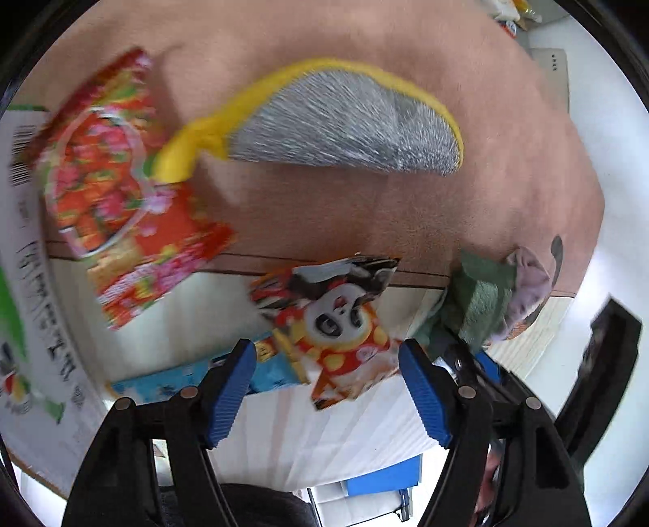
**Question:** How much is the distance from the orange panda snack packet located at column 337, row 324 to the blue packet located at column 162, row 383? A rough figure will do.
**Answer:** 12 centimeters

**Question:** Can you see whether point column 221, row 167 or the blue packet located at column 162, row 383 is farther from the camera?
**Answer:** The blue packet located at column 162, row 383

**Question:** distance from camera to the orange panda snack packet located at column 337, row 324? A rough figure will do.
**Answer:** 12 centimeters

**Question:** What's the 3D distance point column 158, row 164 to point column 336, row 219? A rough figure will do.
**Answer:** 8 centimeters

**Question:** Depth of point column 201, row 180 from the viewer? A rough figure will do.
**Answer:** 9 centimeters

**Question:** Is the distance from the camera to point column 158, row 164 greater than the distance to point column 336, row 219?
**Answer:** No

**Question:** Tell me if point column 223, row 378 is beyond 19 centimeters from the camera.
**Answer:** No

